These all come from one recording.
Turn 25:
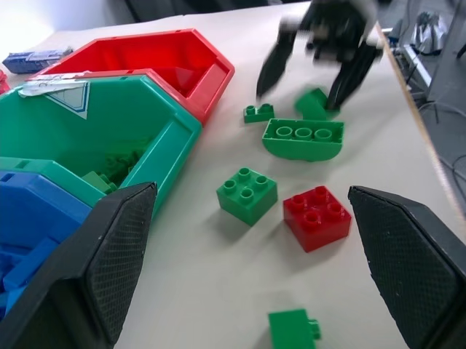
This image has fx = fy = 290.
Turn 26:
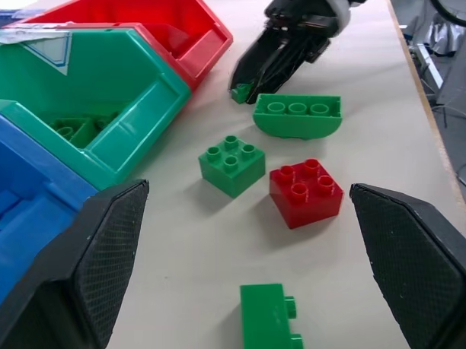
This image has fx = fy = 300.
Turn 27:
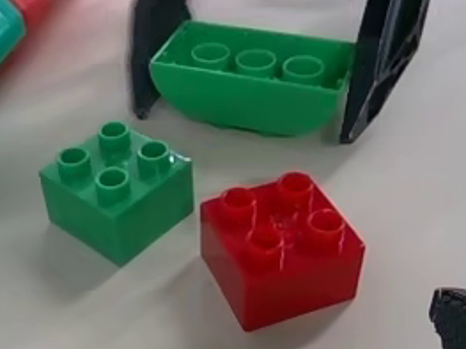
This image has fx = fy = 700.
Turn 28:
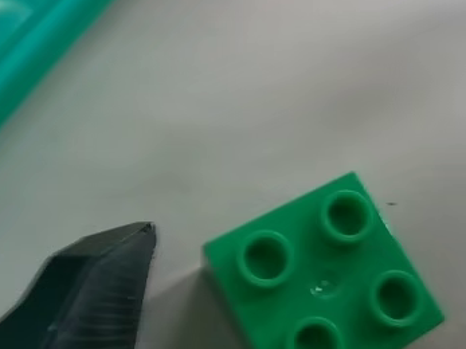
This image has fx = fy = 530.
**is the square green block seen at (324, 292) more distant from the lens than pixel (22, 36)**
nope

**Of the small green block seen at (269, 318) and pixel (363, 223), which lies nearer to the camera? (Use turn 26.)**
pixel (363, 223)

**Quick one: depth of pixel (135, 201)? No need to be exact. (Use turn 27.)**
roughly 19 cm

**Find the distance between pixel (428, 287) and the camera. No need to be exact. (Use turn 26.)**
roughly 7 cm

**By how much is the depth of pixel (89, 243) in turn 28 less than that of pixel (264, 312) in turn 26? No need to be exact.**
4 cm

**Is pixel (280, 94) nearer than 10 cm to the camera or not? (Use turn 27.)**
nope

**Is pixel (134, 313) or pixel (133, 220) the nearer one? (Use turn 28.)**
pixel (134, 313)

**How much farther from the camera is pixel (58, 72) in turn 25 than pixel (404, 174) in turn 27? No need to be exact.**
8 cm

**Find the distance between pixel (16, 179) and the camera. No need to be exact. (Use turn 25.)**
roughly 15 cm

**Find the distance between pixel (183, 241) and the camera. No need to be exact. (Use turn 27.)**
roughly 21 cm

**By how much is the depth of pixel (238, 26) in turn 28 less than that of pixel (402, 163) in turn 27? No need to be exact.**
10 cm

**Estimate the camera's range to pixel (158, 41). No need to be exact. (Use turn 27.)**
roughly 26 cm

